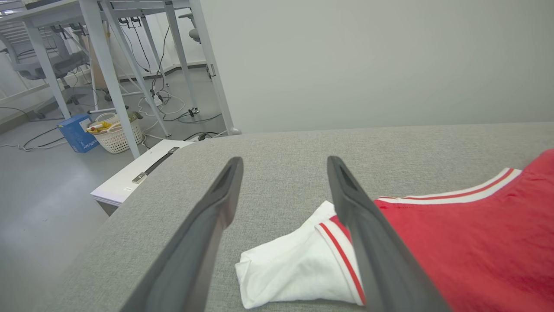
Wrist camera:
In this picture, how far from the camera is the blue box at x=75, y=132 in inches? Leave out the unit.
48.3
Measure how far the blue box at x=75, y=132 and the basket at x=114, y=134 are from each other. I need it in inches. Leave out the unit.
12.9
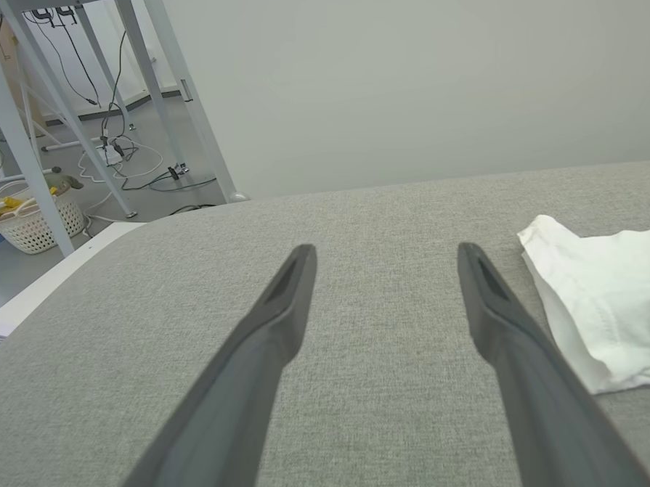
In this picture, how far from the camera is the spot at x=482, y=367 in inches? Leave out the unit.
7.0
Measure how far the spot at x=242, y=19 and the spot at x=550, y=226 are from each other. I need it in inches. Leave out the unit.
20.0
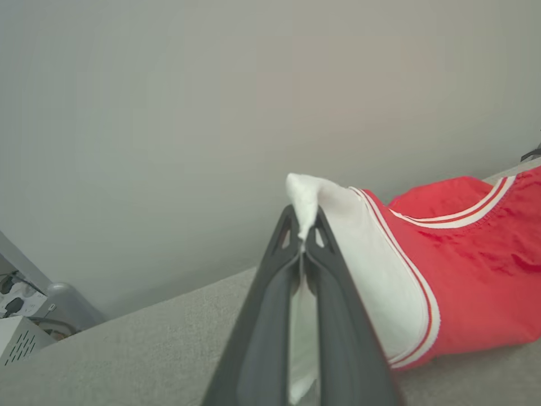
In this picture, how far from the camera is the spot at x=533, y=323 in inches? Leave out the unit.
8.5
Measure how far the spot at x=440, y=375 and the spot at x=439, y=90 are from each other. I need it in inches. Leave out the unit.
17.3
